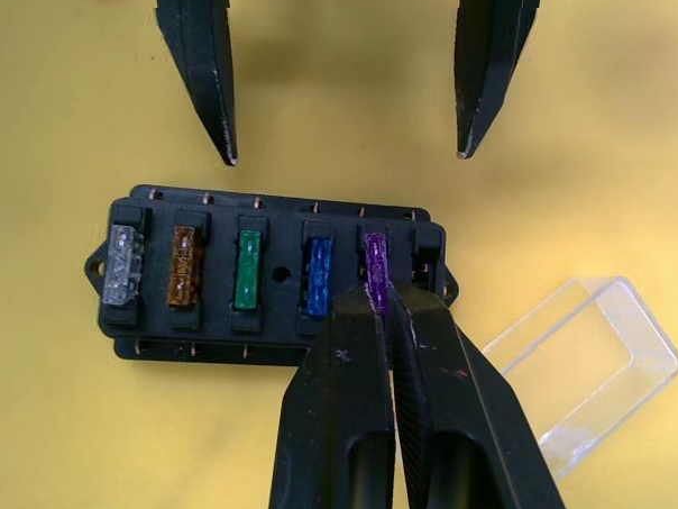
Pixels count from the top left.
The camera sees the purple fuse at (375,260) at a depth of 0.111 meters.
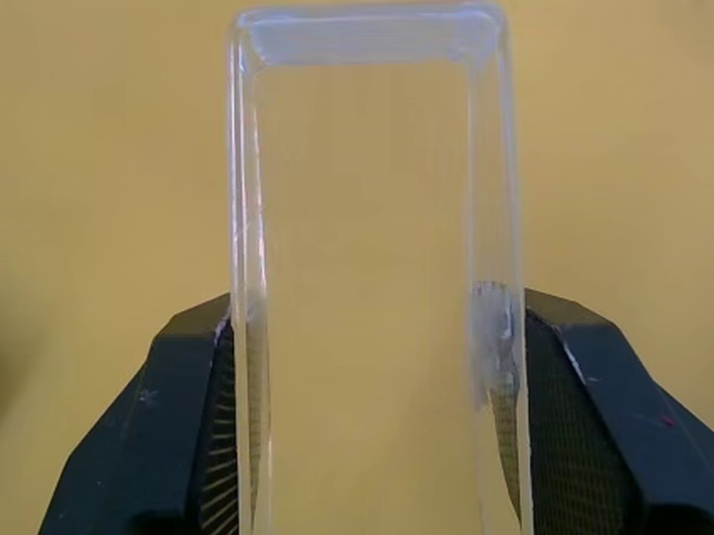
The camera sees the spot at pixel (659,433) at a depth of 0.065 meters.
